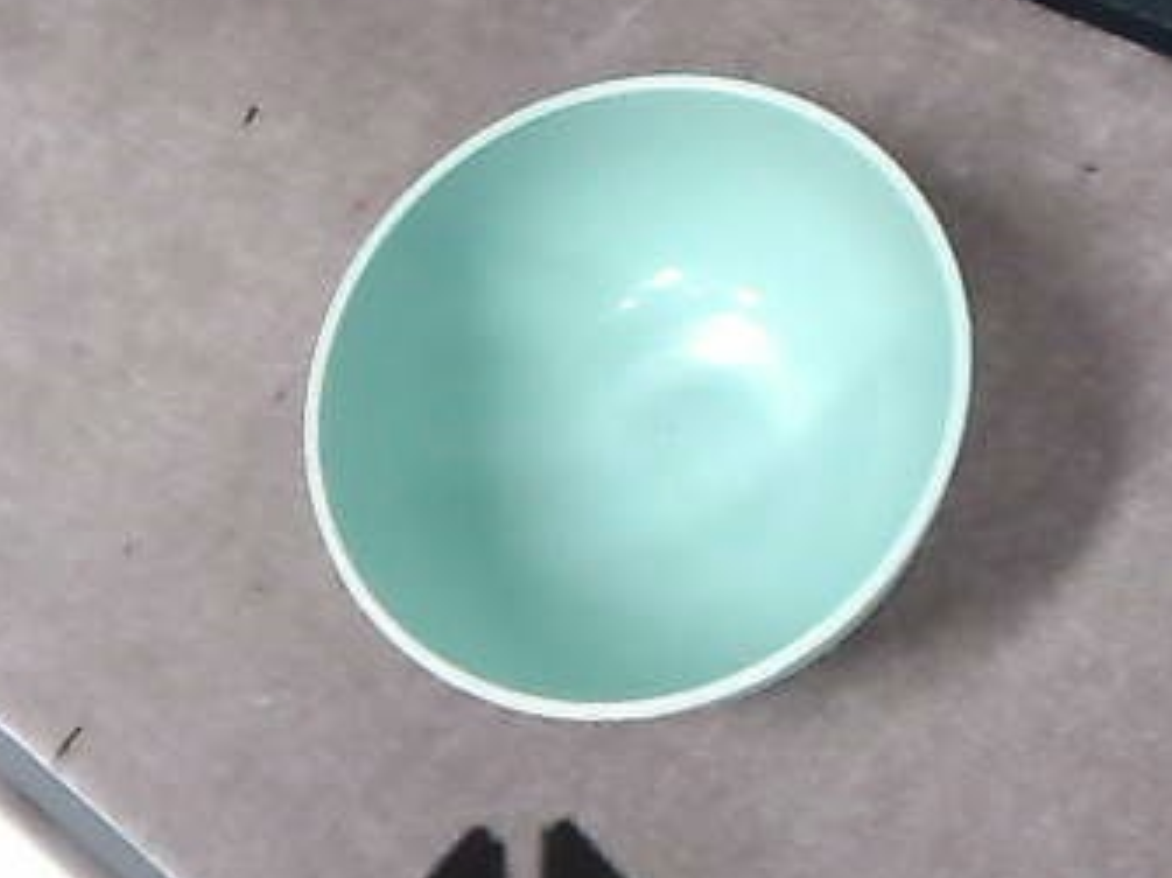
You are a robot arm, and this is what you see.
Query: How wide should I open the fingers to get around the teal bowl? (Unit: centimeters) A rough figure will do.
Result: 12 centimetres
